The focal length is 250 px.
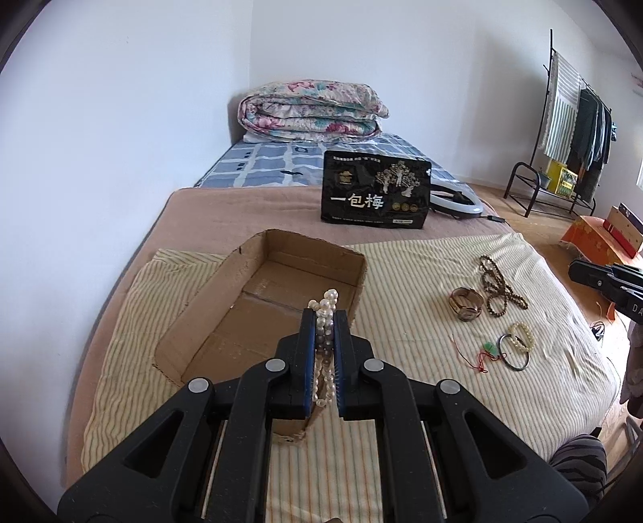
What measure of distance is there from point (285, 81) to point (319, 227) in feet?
3.117

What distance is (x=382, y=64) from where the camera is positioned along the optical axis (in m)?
1.268

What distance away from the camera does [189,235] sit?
1.488 feet

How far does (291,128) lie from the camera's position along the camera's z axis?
1.086 m

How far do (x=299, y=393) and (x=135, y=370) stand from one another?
301 millimetres

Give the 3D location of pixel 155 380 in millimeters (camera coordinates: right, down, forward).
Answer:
(-205, 155, 224)

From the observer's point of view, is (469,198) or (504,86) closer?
(469,198)

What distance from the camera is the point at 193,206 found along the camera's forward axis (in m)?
0.536

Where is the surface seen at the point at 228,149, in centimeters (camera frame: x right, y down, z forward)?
(-45.7, -50.4, 106.4)

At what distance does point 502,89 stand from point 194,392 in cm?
242.2

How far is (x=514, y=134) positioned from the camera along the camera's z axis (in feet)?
5.058

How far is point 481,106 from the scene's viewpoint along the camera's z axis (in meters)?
1.422

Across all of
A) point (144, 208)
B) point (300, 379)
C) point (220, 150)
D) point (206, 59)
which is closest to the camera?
point (300, 379)

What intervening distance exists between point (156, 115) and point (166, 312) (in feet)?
1.530

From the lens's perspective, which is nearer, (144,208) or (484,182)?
(144,208)

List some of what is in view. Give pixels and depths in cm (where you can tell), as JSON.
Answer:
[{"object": "cardboard box", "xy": [281, 282], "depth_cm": 36.7}, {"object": "pearl necklace", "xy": [326, 322]}]

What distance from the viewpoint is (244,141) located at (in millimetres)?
1100

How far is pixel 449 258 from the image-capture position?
0.446m
